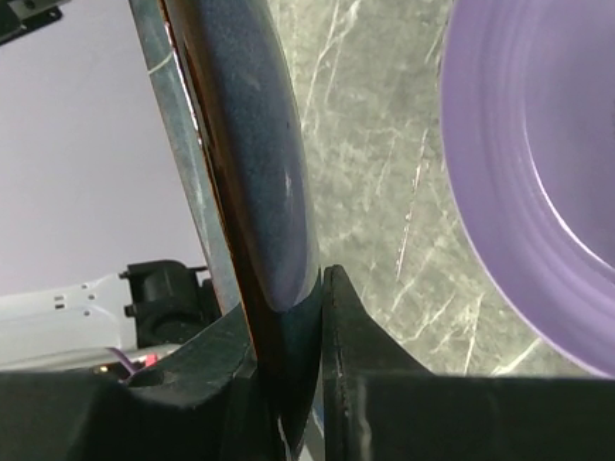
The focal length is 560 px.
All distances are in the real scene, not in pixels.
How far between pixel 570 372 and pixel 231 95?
229 millimetres

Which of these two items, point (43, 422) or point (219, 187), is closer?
point (43, 422)

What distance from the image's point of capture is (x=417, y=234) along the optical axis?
34.7cm

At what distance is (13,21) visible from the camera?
0.912ft

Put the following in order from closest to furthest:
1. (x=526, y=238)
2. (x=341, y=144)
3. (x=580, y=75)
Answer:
(x=580, y=75) → (x=526, y=238) → (x=341, y=144)

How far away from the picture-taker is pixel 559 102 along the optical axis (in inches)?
8.92

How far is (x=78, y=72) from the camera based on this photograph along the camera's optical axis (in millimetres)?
740

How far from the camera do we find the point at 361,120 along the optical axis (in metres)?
0.397

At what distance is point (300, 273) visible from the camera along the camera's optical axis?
9.1cm

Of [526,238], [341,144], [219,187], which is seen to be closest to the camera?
[219,187]

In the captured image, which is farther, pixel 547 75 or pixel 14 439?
pixel 547 75

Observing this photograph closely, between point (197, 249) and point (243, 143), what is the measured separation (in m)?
0.884

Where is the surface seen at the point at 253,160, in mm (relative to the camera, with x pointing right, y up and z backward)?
(-7, 10, -76)

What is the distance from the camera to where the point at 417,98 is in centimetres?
32.9

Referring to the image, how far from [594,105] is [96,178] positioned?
0.740m

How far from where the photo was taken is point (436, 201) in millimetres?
325

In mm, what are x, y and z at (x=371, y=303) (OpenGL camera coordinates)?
(47, -54, -413)

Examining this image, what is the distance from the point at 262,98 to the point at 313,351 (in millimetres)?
39

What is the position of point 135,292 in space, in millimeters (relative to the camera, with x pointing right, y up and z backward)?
(-176, -62, -576)

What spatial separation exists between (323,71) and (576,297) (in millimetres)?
288

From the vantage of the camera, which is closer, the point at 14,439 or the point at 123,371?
the point at 14,439

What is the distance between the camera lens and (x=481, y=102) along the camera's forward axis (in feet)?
0.836
